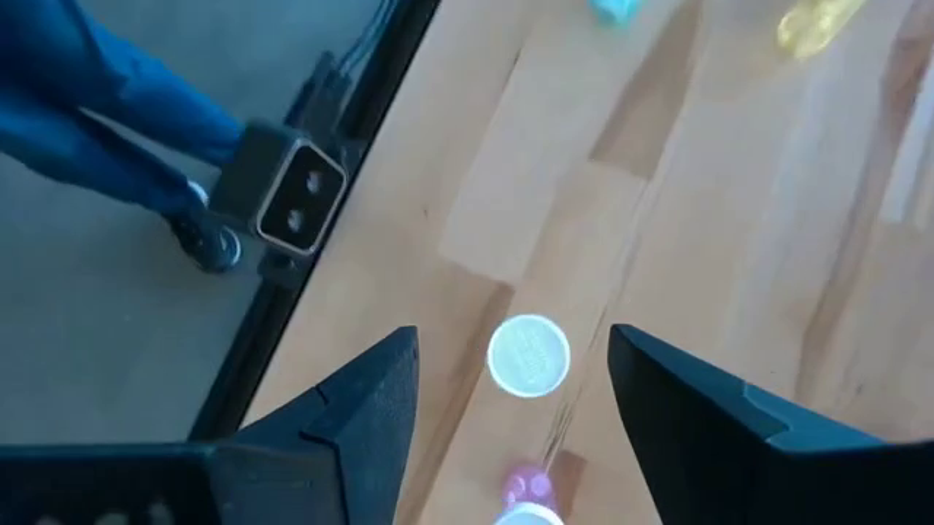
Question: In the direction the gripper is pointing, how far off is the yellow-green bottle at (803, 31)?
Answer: 0.149m.

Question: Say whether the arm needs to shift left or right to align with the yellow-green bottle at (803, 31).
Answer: Right.

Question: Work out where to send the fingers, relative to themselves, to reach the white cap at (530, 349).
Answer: 0.007m to the right, 0.024m down, 0.038m forward.

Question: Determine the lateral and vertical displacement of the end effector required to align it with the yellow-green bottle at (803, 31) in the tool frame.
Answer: 0.142m to the right, 0.081m up.

